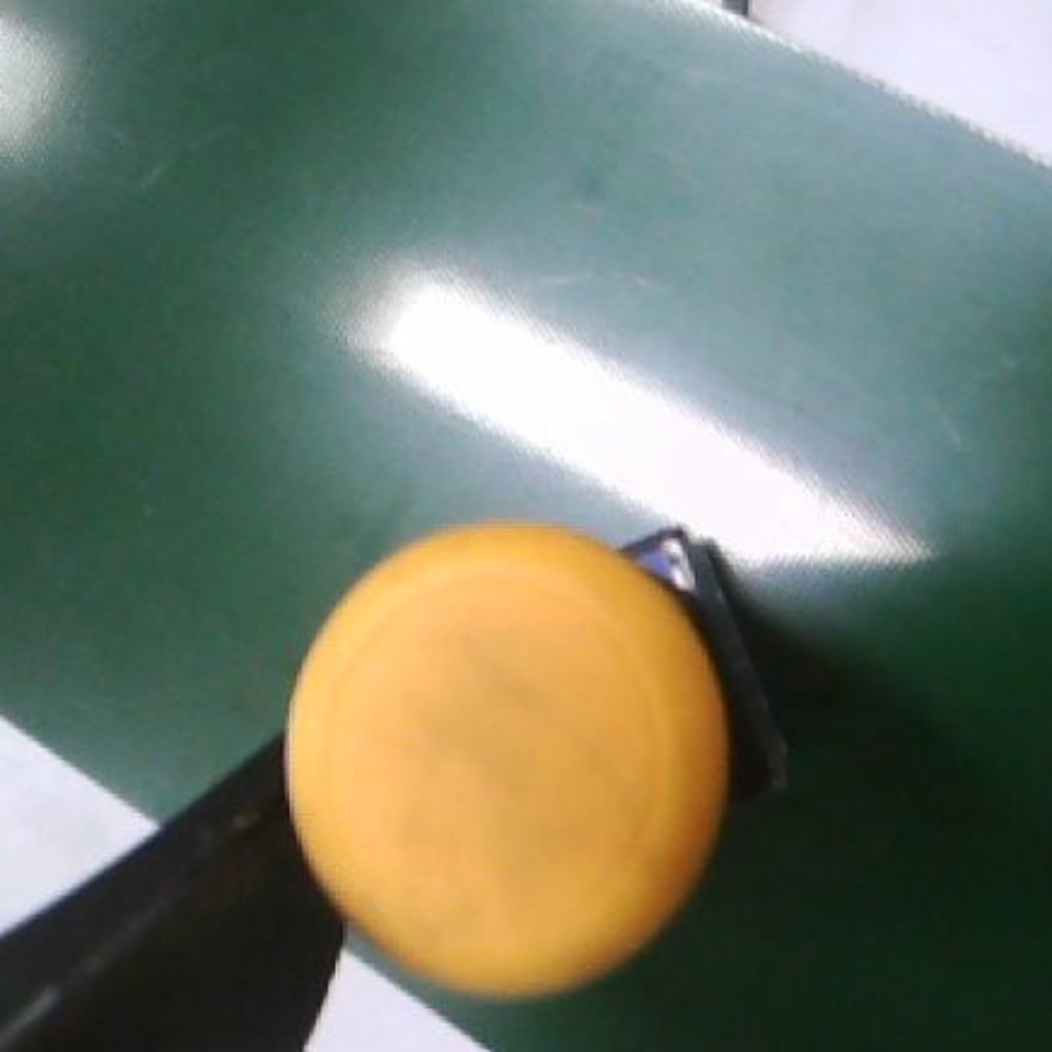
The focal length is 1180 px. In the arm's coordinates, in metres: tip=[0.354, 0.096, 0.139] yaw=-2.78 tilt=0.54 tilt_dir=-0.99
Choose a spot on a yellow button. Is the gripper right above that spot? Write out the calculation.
Yellow button: pixel (510, 751)
Where the gripper would land: (724, 814)
Error right in the image ≈ -0.011 m
Error up in the image ≈ 0.008 m
Image right, in the arm's axes = (cos(yaw), sin(yaw)) = (cos(-2.78), sin(-2.78)) = (-0.935, -0.354)
Image up, in the arm's axes = (-sin(yaw), cos(yaw)) = (0.354, -0.935)
Move = error right · image right + error up · image up = -0.011 · (-0.935, -0.354) + 0.008 · (0.354, -0.935) = (0.013, -0.004) m
Target = tip + move = (0.354, 0.096) + (0.013, -0.004) = (0.367, 0.092) m
Length of the move = √(0.013² + (-0.004)²) = 0.014 m
Lined up (within 0.02 m)? 0.014 < 0.02, so yes
